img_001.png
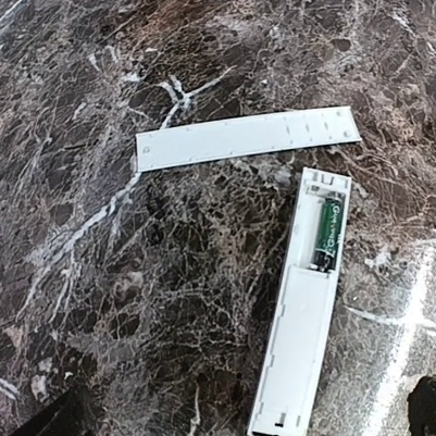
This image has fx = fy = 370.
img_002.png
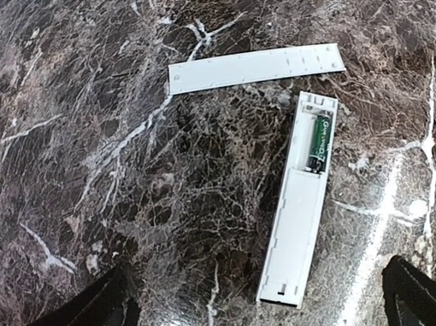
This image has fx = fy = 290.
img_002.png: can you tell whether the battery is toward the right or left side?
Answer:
right
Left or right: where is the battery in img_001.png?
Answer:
right
